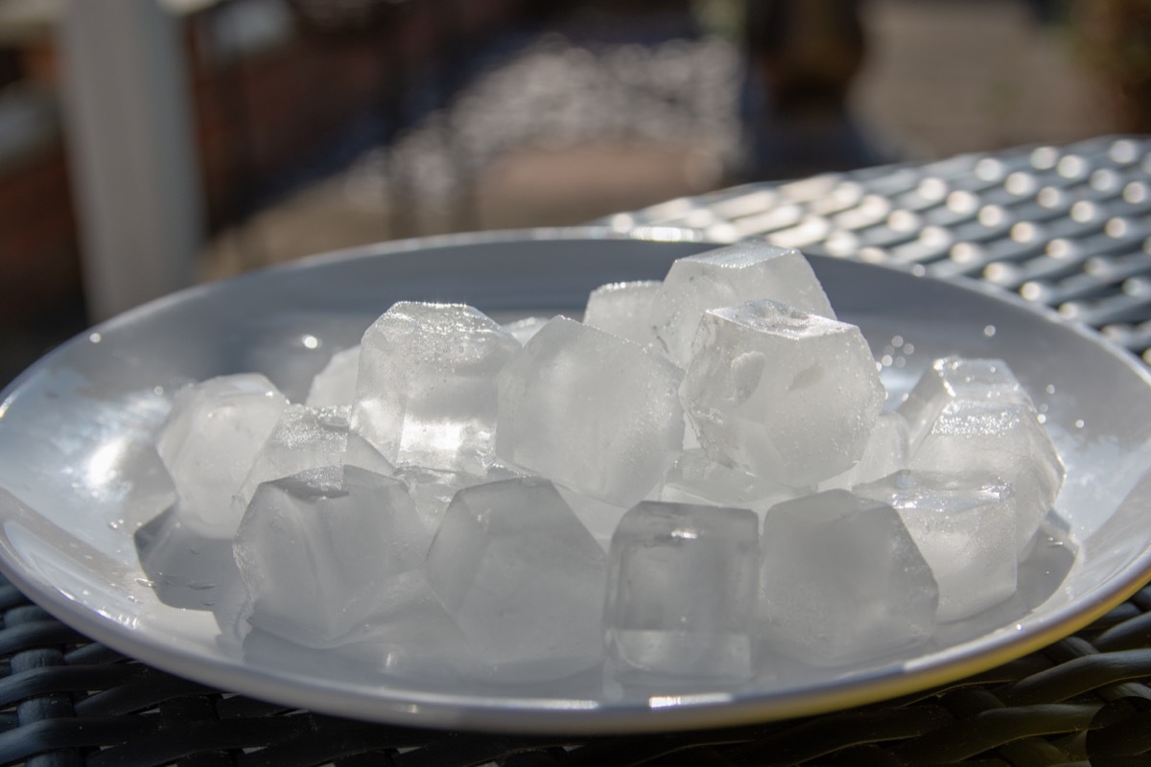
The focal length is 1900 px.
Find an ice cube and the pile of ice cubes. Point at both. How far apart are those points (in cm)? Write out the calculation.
Ice cube: pixel (782, 391), depth ~ 34.1 cm
Pile of ice cubes: pixel (621, 483), depth ~ 33.9 cm
Difference across the image ~ 3.3 cm
Depth difference = 34.1 - 33.9 = 0.2 cm
Straight-line distance = sqrt(difference across the image**2 + depth difference**2) = sqrt(3.3**2 + 0.2**2) = 3.3 cm
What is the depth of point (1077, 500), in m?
0.354
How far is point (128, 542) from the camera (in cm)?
34.6
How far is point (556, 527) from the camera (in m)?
0.317
